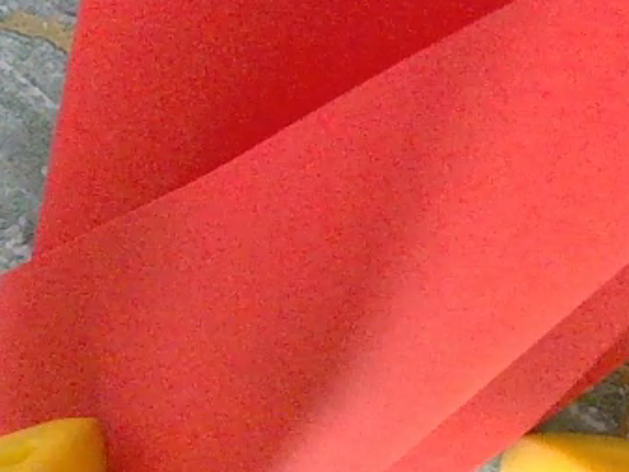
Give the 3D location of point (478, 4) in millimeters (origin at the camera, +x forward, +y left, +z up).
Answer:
(71, -16, 23)

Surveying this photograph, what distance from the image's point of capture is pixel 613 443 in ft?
0.268

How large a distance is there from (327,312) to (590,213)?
2.9 centimetres

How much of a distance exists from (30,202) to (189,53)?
0.097 feet

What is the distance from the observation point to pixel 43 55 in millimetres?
83

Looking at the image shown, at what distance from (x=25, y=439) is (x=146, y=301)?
2.1 centimetres

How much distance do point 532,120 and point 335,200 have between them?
2.2cm

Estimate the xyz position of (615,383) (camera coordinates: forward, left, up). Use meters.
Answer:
(0.085, -0.034, -0.017)

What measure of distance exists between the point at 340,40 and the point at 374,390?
39 mm

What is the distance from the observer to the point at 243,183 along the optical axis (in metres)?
0.081

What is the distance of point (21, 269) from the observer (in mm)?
94

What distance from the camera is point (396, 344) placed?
0.080 metres

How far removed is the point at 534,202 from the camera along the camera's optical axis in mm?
72

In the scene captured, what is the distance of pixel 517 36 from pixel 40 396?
0.243ft

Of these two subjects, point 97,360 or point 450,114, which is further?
point 97,360

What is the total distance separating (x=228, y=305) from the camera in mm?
86

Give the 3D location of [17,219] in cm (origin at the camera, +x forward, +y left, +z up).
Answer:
(9.2, 3.8, 0.2)

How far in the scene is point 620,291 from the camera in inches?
2.92

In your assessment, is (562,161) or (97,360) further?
(97,360)

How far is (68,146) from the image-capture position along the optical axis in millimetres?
86
